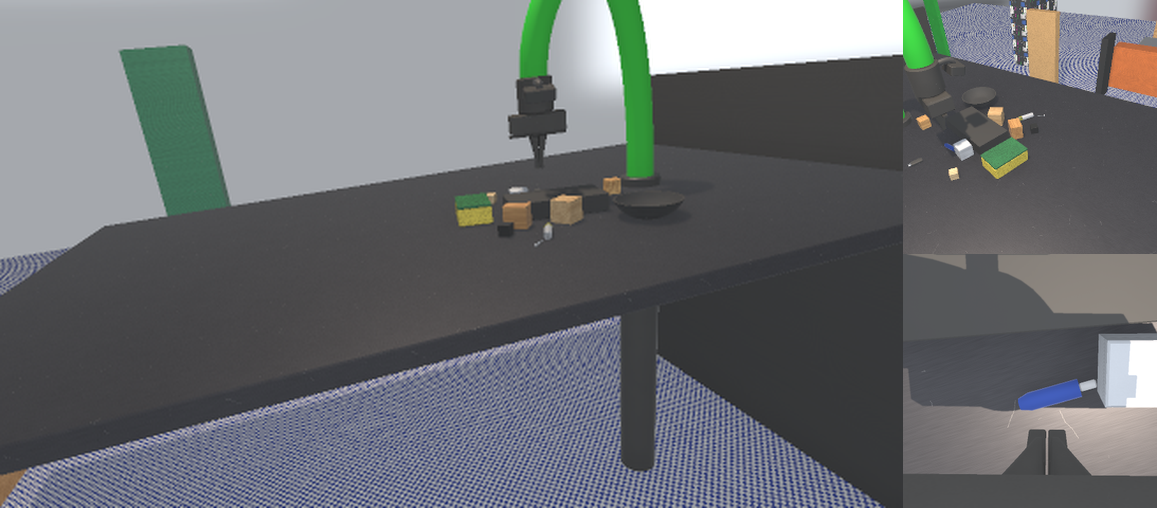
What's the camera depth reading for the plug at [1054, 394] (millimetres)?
About 209 millimetres

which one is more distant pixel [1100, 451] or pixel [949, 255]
Pixel [1100, 451]

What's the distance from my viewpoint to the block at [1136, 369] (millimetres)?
About 176 millimetres

